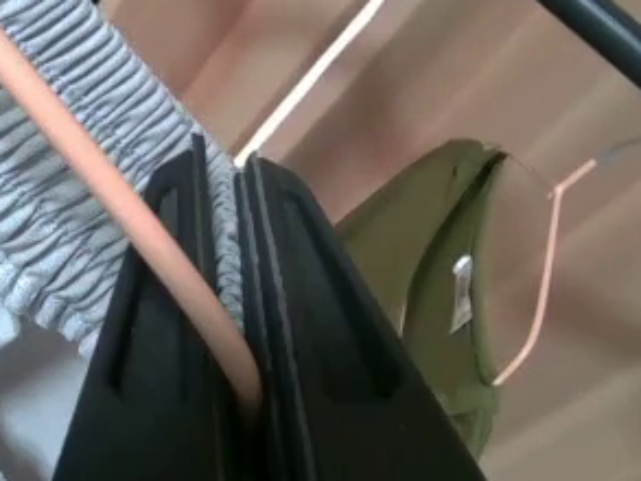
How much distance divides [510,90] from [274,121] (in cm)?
22.5

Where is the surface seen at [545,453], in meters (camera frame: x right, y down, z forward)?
(0.208, 0.202, 0.741)

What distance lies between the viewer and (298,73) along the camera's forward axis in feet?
2.241

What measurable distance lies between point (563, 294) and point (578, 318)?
2.4 cm

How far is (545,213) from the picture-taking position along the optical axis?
63.2 cm

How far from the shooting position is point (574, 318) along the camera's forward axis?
0.665m

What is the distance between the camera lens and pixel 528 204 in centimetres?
63.4

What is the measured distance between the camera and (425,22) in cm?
61.2

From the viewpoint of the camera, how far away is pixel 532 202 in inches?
24.63

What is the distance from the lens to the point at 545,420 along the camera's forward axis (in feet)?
2.374

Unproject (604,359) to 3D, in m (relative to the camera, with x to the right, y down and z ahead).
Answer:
(0.238, 0.101, 0.674)

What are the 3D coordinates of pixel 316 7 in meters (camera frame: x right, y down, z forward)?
(-0.005, -0.209, 0.645)

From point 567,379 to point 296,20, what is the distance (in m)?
0.404

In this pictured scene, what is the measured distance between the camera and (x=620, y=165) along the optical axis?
23.54 inches

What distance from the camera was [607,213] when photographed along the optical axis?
0.615 meters

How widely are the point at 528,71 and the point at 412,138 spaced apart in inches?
4.37
